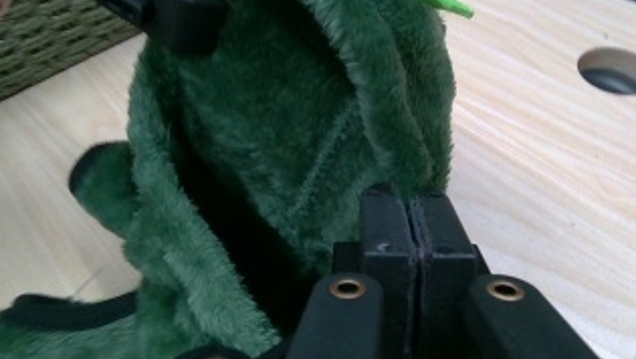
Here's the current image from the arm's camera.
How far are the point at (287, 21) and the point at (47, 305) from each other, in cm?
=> approx 18 centimeters
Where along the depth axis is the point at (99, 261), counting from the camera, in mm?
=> The camera is 240 millimeters from the point at (99, 261).
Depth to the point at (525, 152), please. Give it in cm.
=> That's 24 centimeters.
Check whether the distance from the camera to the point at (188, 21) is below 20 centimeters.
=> yes
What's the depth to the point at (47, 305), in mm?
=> 221 millimeters from the camera.
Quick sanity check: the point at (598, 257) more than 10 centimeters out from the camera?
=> yes
